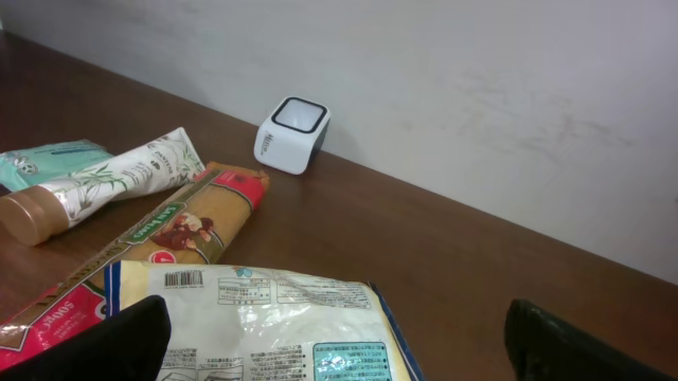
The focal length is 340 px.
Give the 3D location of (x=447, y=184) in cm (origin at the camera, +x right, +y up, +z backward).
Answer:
(20.0, 0.8, -61.7)

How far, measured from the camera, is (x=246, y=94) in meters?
0.675

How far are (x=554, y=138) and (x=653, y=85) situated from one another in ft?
0.425

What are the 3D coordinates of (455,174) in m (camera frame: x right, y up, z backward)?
(0.209, 0.027, -0.604)

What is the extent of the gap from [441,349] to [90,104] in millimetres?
659

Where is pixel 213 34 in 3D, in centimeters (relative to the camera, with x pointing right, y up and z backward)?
(-23.2, 29.4, -64.8)

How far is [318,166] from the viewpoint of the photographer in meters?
0.602

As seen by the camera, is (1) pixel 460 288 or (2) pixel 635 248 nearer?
(1) pixel 460 288

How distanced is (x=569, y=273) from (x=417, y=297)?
0.284m

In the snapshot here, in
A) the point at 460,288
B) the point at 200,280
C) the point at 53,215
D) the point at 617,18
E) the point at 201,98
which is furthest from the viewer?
the point at 201,98

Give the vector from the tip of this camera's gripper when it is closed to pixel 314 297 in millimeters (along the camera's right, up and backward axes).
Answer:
(-18, -55, -187)

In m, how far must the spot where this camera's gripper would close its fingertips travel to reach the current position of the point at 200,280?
0.188

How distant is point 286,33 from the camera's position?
60.2 cm

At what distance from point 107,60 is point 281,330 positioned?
2.578 feet

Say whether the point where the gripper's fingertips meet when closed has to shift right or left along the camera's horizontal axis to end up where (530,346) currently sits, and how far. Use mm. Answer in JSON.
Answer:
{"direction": "right", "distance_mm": 48}

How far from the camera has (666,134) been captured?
48.2 centimetres

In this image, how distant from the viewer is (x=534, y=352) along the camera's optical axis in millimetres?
82

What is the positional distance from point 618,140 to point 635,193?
93 mm

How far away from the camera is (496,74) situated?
1.712 ft

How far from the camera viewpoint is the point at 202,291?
0.803ft

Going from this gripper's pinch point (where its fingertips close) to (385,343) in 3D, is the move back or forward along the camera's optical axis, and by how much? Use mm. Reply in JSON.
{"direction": "forward", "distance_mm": 178}

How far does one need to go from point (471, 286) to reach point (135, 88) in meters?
0.728

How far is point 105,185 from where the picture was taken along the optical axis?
335 millimetres

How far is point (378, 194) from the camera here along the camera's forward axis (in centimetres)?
56.6

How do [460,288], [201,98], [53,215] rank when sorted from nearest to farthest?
[53,215], [460,288], [201,98]
